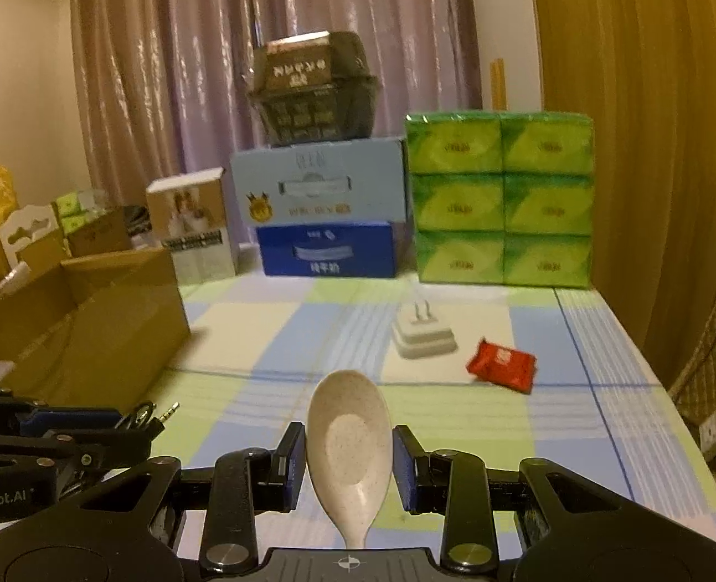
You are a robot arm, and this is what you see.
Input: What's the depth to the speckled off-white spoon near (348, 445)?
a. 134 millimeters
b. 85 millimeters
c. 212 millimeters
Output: a
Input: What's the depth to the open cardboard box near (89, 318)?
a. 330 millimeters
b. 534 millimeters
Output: a
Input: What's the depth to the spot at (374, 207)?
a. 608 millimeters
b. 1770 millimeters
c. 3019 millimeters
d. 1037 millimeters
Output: a
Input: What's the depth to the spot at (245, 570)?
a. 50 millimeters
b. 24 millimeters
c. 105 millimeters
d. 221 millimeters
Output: a
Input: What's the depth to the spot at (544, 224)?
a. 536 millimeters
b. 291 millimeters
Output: a
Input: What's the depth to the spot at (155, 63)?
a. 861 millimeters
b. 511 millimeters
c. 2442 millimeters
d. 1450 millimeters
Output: d
